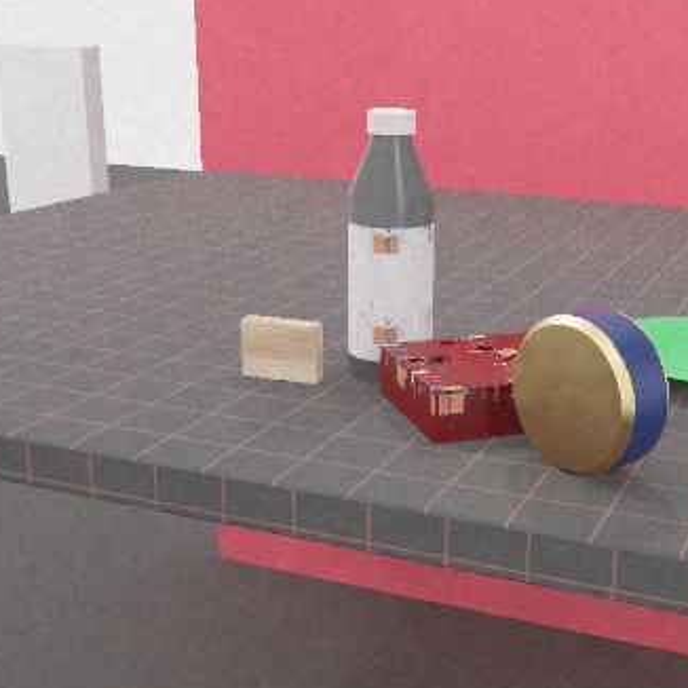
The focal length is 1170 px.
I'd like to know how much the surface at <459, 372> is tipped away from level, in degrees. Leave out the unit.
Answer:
1
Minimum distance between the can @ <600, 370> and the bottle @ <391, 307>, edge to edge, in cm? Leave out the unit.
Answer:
12.6
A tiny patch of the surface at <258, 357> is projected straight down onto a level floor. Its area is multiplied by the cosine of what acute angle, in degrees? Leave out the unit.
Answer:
90
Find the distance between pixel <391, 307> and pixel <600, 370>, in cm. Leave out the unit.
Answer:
19.8
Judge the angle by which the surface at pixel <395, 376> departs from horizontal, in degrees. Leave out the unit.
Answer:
89
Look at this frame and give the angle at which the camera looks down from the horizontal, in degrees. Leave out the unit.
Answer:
16
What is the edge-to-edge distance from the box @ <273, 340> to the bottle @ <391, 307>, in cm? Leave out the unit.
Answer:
2.0
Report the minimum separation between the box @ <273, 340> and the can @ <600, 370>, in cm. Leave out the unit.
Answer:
16.0
